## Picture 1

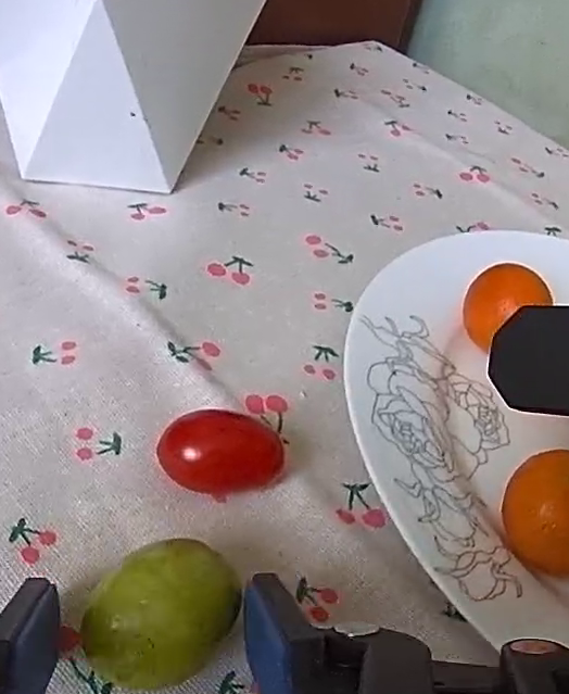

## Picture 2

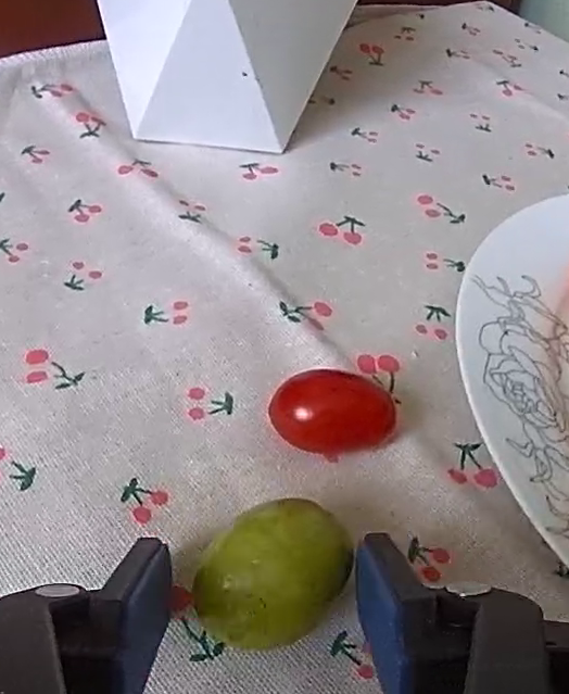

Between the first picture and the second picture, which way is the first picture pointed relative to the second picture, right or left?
right
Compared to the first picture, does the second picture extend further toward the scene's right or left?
left
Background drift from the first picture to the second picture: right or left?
right
